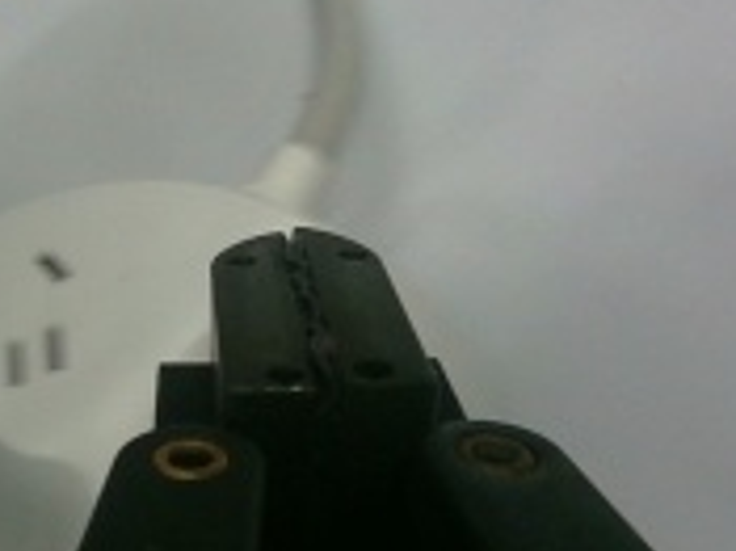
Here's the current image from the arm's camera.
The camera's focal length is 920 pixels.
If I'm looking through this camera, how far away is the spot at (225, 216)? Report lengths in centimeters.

12.9 cm.

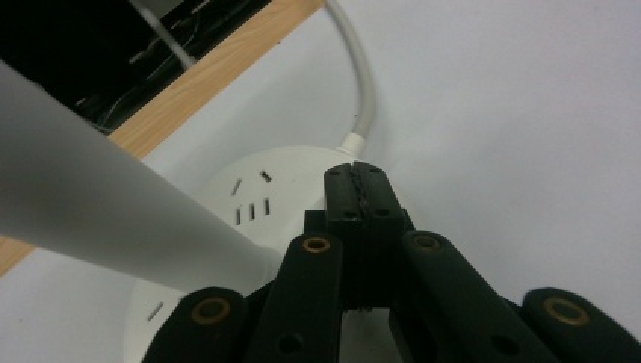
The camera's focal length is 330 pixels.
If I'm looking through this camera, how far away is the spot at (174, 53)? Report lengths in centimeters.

149.3 cm.

